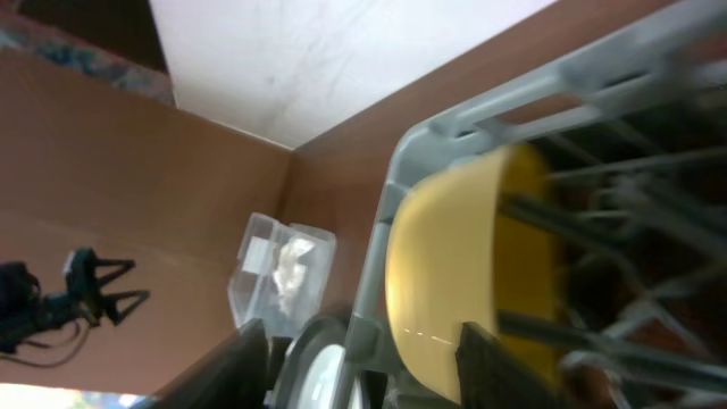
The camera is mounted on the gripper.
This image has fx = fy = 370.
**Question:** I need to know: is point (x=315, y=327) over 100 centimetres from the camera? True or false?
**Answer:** False.

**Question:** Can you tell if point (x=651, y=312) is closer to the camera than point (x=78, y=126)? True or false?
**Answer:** True.

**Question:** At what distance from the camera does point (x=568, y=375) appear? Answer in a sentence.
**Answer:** From the lens, point (x=568, y=375) is about 19.8 centimetres away.

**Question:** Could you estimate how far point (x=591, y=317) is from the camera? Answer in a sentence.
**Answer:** From the lens, point (x=591, y=317) is about 20.1 centimetres away.

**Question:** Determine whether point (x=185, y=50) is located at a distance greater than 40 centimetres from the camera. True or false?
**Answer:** True.

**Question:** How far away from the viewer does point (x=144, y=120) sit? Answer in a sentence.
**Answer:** From the lens, point (x=144, y=120) is about 103.7 centimetres away.

